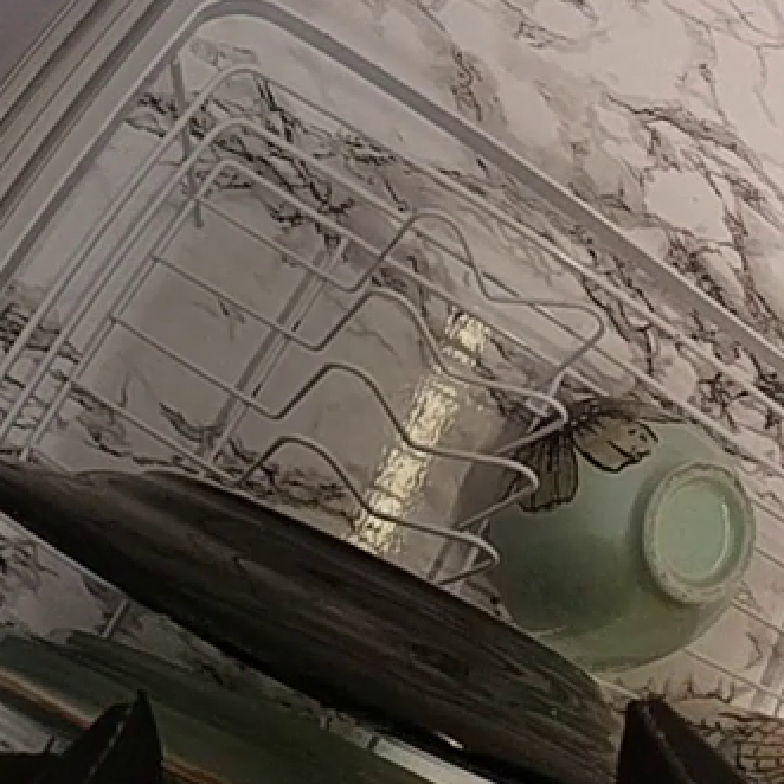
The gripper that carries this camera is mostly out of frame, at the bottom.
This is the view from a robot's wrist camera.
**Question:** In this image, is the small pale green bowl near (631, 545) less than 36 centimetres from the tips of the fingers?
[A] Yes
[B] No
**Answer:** A

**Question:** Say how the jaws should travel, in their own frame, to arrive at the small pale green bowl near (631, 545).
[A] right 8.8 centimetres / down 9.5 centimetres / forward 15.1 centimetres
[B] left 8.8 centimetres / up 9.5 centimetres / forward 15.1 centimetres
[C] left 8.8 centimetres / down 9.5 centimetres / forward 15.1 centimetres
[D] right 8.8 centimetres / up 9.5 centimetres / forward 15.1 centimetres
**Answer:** A

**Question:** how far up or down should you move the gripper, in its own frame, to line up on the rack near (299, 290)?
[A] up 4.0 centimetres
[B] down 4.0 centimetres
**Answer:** B

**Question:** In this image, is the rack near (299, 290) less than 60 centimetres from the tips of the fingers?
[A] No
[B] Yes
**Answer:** B

